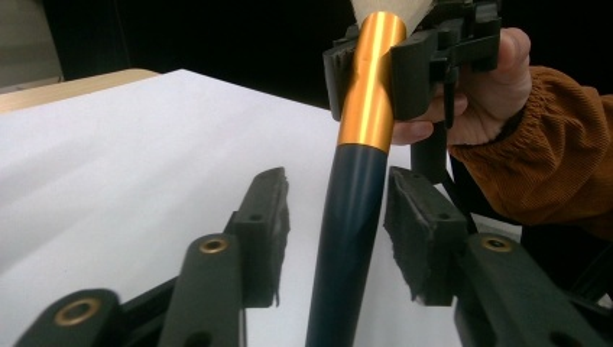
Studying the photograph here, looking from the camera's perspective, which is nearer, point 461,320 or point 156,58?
point 461,320

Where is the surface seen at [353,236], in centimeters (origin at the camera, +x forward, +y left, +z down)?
(10.0, -1.5, 2.0)

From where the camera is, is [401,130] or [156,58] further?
[156,58]

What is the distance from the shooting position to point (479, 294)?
61 millimetres

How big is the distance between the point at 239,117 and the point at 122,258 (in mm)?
276

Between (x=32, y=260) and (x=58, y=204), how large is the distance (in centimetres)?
5.8

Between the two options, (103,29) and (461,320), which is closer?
(461,320)

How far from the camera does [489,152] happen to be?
24.4cm

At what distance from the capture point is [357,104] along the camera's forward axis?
0.327ft

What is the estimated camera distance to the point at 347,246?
0.100 metres

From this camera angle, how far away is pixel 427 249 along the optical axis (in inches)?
2.86

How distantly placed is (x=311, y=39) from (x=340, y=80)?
2.951 ft

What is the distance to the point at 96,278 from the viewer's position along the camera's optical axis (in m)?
0.194

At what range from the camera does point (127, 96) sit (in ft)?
1.435

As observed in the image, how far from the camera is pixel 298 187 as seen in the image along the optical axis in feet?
1.074

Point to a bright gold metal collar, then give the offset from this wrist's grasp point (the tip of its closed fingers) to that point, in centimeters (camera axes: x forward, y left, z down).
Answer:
(370, 80), offset (-1.4, -1.1, -3.7)

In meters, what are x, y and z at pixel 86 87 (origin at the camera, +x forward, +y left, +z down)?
(0.478, 0.340, -0.132)

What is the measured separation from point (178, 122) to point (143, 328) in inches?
14.73
